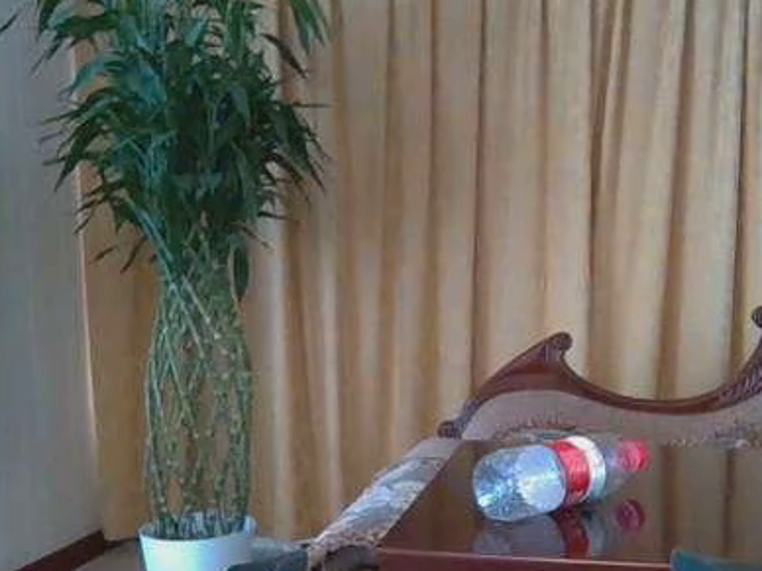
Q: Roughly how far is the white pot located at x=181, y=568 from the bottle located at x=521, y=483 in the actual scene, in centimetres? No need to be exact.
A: 171 cm.
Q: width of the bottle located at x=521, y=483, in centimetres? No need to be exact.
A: 6 cm.
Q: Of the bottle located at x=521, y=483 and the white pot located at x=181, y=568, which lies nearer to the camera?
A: The bottle.
